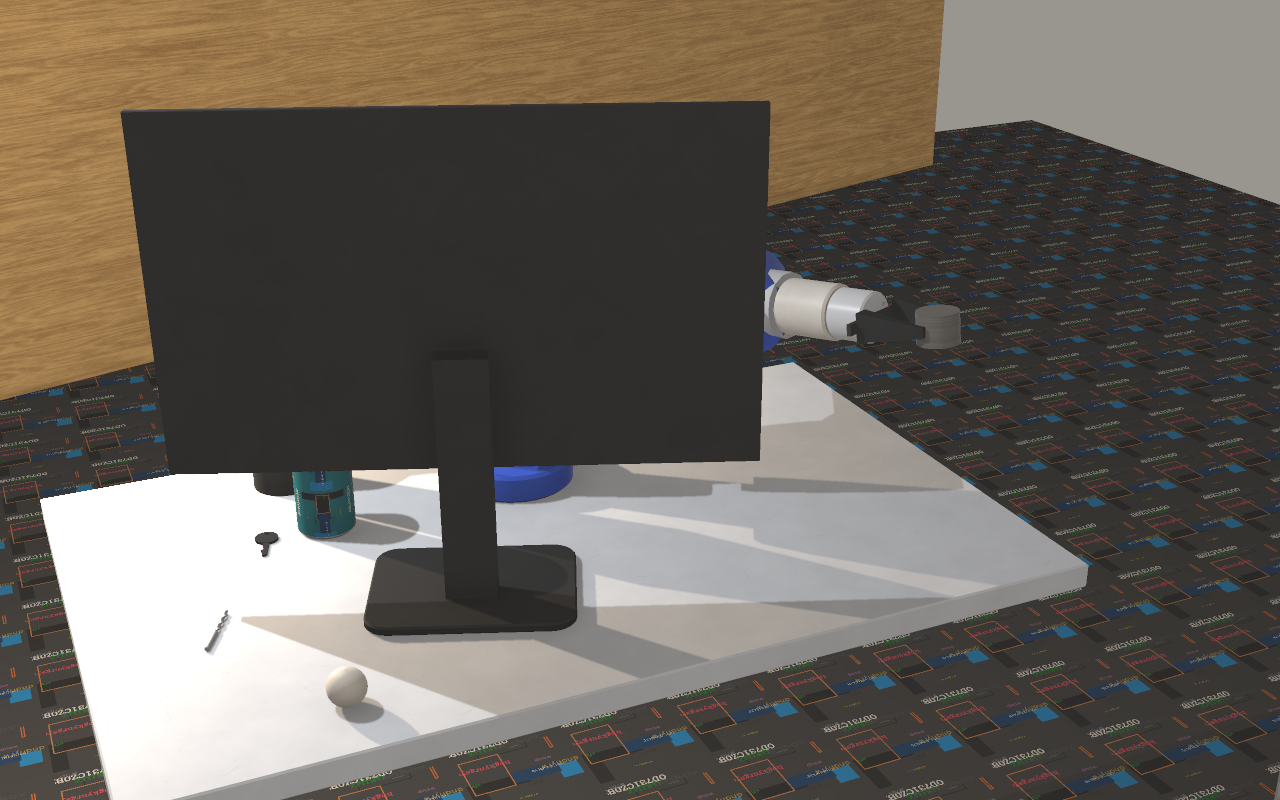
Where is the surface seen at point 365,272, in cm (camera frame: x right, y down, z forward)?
(-26.7, -12.4, 153.3)

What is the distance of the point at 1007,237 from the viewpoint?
5911 mm

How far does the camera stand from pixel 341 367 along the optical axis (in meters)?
1.571

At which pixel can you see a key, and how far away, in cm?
(266, 541), 178.3 cm

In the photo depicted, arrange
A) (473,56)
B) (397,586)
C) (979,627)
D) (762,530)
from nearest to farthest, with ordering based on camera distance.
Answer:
(397,586)
(762,530)
(979,627)
(473,56)

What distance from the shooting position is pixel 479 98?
5.260m

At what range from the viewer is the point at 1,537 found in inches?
148.48

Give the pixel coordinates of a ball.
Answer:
(346, 686)

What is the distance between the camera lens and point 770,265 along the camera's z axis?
1998mm

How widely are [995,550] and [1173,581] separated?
198.6cm

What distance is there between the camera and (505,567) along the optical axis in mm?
1713

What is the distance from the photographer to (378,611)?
1.630 m

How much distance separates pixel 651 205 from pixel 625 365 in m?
0.168

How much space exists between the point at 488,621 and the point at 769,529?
0.373 meters

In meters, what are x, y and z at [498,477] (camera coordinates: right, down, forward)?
(-0.167, 0.092, 1.863)

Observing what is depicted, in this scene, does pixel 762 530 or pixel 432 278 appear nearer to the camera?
pixel 432 278

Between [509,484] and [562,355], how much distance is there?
1.077 feet

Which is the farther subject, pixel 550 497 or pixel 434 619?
pixel 550 497

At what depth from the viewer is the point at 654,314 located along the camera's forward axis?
1.565 metres
